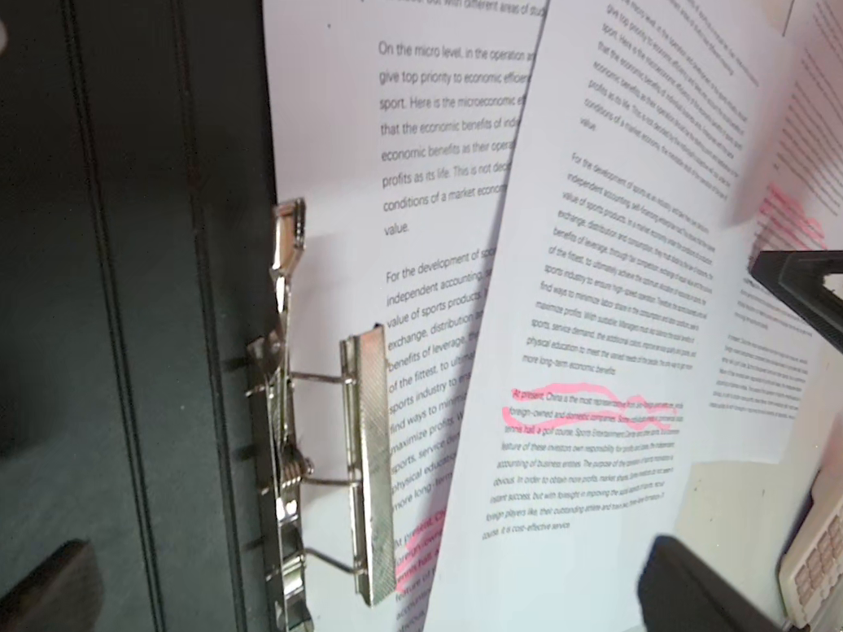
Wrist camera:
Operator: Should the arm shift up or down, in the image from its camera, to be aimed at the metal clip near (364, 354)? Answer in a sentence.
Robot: To aim directly at the metal clip near (364, 354), the end effector must shift, in its own camera frame, up.
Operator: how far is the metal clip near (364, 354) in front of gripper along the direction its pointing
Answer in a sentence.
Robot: The forward offset of the metal clip near (364, 354) from the gripper's fingertips along the tool axis is 42 mm.
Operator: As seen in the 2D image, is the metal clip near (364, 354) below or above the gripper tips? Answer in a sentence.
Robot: In the 2D image, the metal clip near (364, 354) is above the gripper tips.
